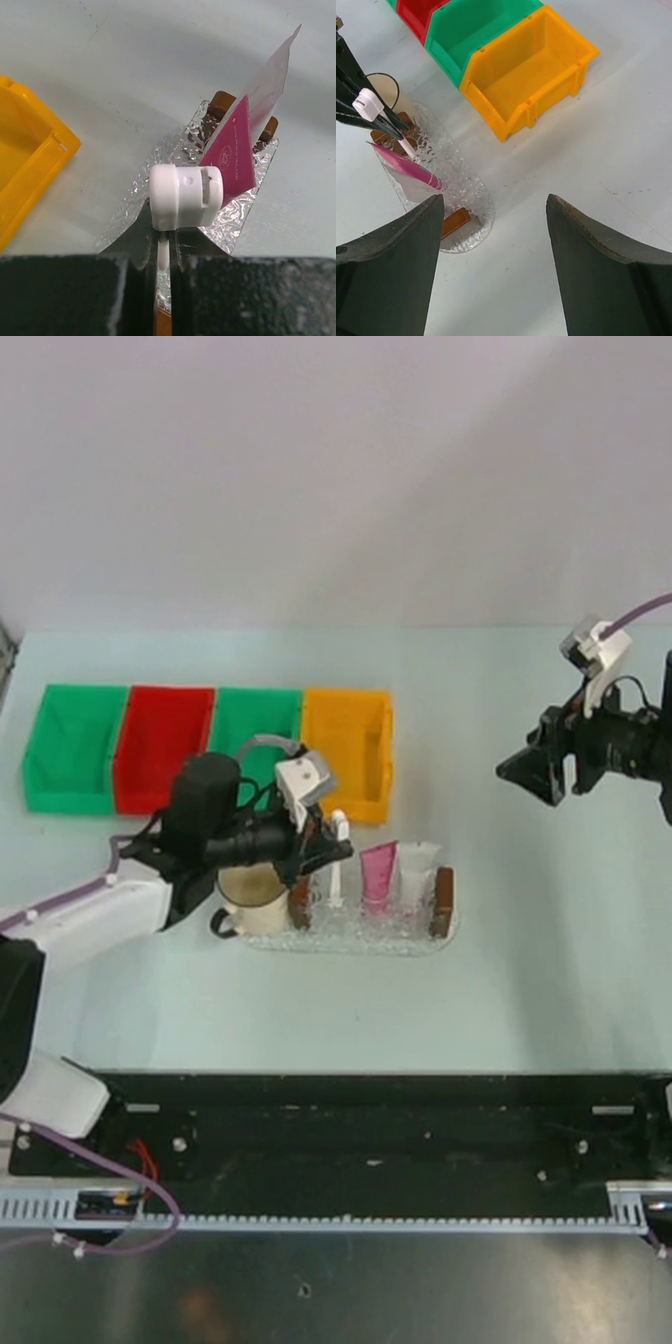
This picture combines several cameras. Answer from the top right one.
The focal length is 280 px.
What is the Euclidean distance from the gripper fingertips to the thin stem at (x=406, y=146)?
Roughly 22.9cm.

